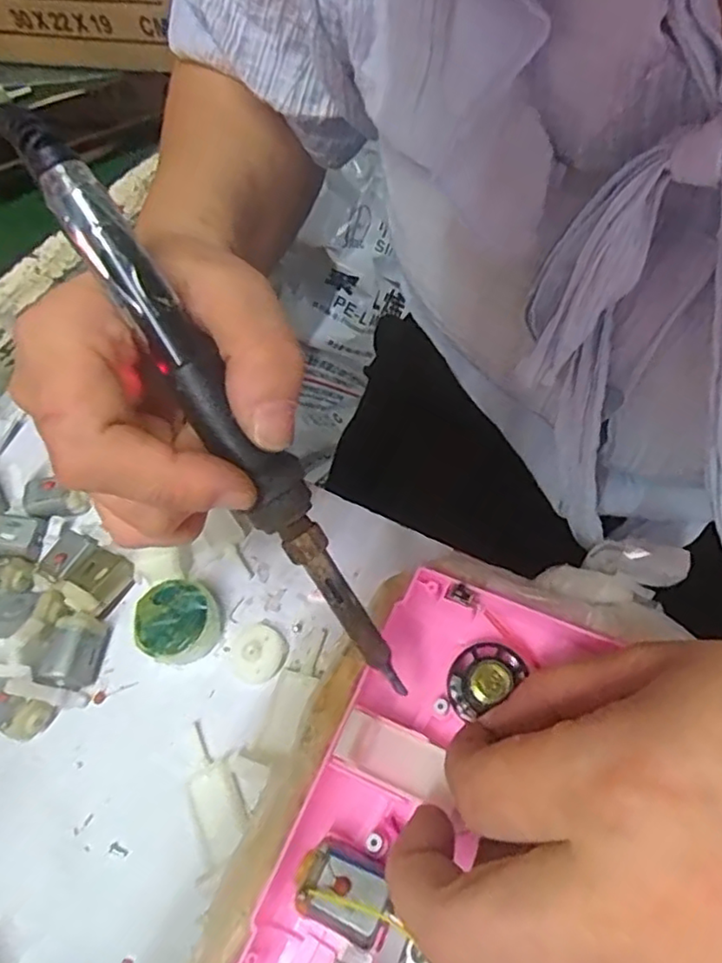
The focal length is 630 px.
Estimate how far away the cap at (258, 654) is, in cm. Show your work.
Edge pixels: (258, 623), (258, 685)
Physical span ≈ 2.6 cm
Span in the image = 685 − 623 = 62 px
Depth = focal length × physical span / span in the image = 630 × 2.6 / 62 = 26.4 cm
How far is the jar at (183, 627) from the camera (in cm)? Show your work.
Edge pixels: (133, 622), (223, 622)
Physical span ≈ 3.8 cm
Span in the image = 223 − 133 = 90 px
Depth = focal length × physical span / span in the image = 630 × 3.8 / 90 = 26.6 cm
